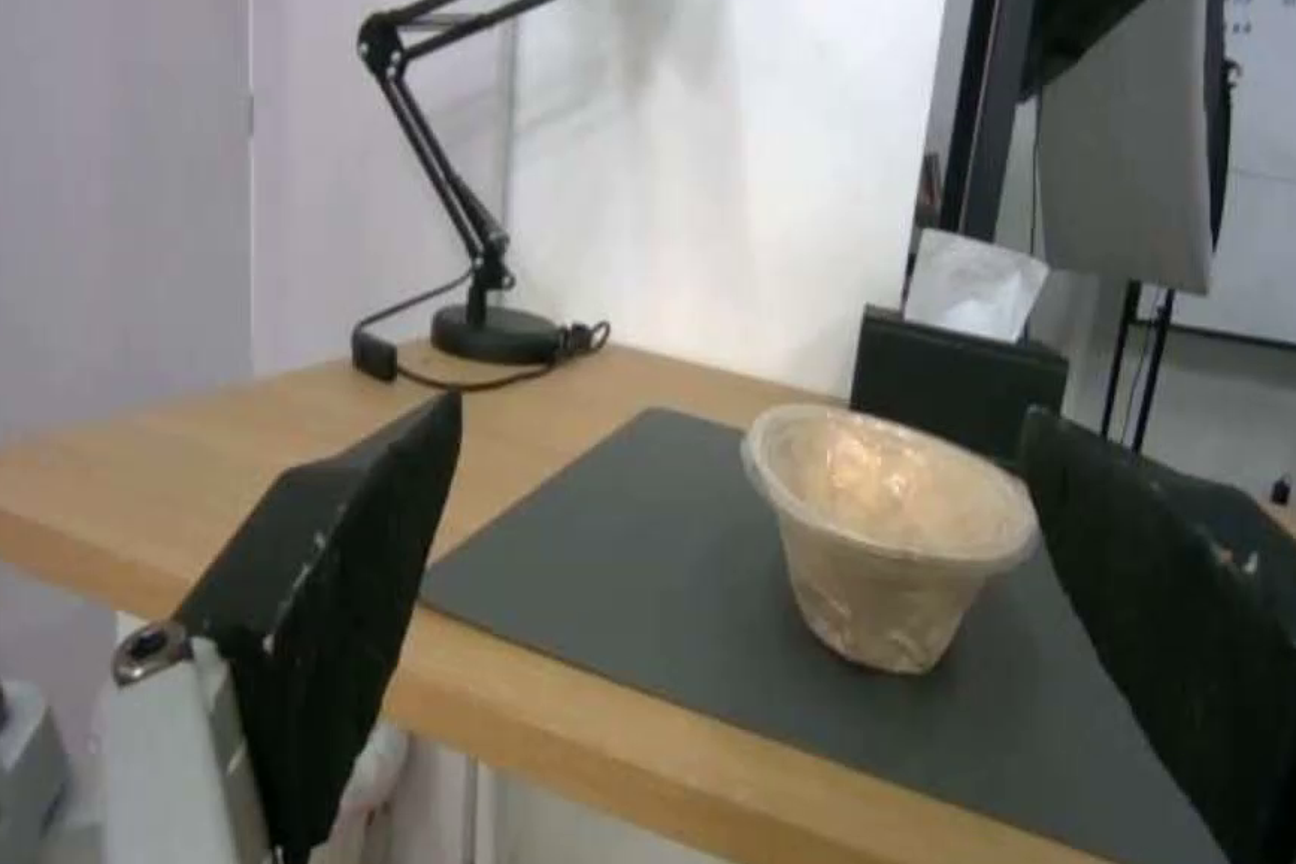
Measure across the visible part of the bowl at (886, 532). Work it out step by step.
True span ≈ 13.4 cm
Endpoints: (756, 422), (971, 603)
Span in the image = √((971 − 756)² + (603 − 422)²) = 281 px
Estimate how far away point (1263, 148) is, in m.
2.29
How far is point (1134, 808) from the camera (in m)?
0.30
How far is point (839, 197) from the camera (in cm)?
87.4
